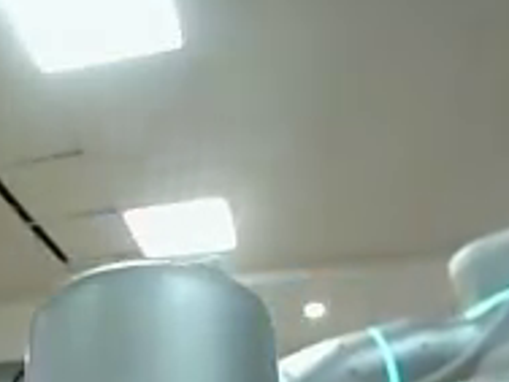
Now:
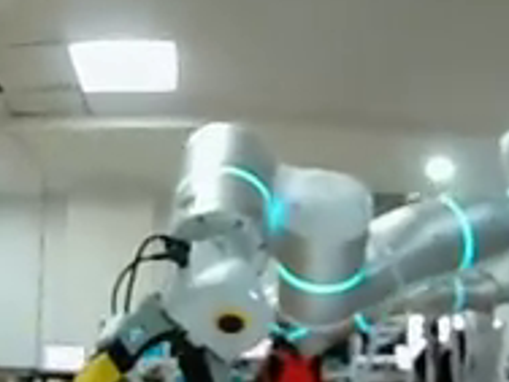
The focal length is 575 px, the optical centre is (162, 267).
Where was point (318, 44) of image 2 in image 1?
[362, 181]
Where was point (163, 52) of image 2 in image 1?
[216, 212]
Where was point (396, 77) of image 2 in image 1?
[447, 200]
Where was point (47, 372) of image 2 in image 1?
out of view
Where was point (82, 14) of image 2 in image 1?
[129, 182]
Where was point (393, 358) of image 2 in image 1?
out of view
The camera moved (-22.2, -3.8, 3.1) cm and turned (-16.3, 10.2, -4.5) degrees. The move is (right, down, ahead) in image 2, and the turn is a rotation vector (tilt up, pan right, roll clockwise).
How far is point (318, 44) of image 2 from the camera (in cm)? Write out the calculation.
Match in image 1: (362, 181)
Lens distortion: too large to triangulate
Depth by eye ≈ 300.0 cm
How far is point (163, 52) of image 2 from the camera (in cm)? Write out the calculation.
Match in image 1: (216, 212)
Lens distortion: too large to triangulate
Depth by eye ≈ 311.5 cm
